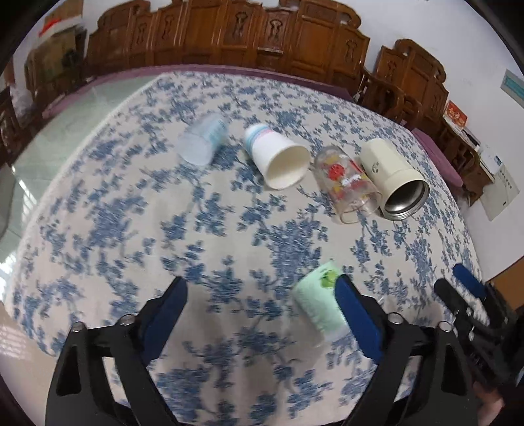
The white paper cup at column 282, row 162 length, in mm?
The overall length of the white paper cup at column 282, row 162 works out to 96 millimetres.
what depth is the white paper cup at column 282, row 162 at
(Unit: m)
The white paper cup at column 282, row 162 sits 0.243 metres from the camera.
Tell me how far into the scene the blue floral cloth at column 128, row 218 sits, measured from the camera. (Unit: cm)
Along the camera's viewing axis, the blue floral cloth at column 128, row 218 is 20.9 centimetres out.
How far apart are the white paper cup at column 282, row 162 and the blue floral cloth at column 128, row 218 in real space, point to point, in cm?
From the white paper cup at column 282, row 162 to the blue floral cloth at column 128, row 218 it is 20.6 centimetres.
